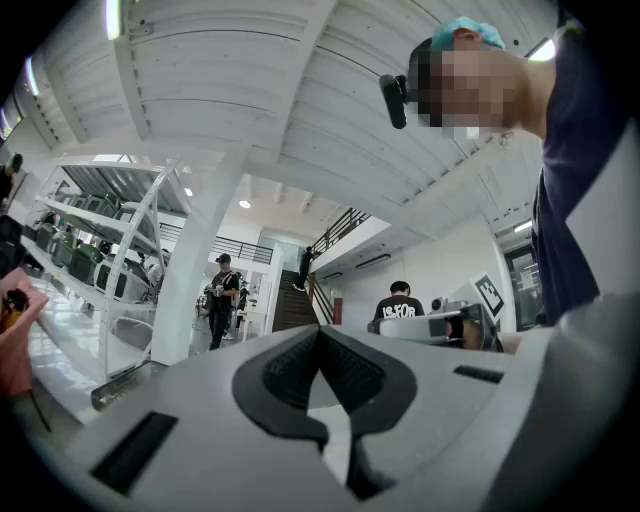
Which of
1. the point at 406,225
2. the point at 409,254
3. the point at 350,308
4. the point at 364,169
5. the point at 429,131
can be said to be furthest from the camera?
the point at 350,308

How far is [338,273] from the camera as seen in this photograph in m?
5.422

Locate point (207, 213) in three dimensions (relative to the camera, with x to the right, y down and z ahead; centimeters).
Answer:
(-91.5, -33.3, 104.7)

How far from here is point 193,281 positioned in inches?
36.47

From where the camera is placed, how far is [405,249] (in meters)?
3.408

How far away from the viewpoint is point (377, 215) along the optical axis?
219.2cm

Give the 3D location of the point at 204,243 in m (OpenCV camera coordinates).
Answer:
(-0.905, -0.084, 1.020)

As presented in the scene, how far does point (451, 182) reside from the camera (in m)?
1.474

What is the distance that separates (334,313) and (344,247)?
1691mm

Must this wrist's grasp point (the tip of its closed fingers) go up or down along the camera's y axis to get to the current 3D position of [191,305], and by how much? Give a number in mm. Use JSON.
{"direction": "down", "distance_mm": 339}

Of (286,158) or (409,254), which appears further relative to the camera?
(409,254)

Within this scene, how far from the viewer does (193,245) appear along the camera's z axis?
0.945 metres

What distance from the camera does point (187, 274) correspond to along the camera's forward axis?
87.7 cm

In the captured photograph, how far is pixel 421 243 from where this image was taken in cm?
304.1

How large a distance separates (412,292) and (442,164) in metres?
2.580

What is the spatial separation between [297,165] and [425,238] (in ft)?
9.910

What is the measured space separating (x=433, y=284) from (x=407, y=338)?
334.6cm

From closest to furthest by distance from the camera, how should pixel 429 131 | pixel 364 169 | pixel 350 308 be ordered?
pixel 429 131, pixel 364 169, pixel 350 308

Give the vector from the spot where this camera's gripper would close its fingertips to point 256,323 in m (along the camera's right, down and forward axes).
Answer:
(-1.520, 1.617, 3.174)

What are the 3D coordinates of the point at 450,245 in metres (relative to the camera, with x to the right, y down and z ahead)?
(2.583, -0.170, 2.428)

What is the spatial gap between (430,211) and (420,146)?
4.330ft

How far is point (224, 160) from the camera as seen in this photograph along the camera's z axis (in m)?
1.229

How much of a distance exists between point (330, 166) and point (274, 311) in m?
2.761

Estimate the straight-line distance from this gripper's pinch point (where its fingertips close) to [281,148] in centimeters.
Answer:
191.2

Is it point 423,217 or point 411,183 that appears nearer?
point 411,183

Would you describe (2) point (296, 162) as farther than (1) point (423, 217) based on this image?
No

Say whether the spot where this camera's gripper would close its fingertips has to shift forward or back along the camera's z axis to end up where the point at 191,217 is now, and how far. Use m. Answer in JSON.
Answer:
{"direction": "forward", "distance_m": 0.873}
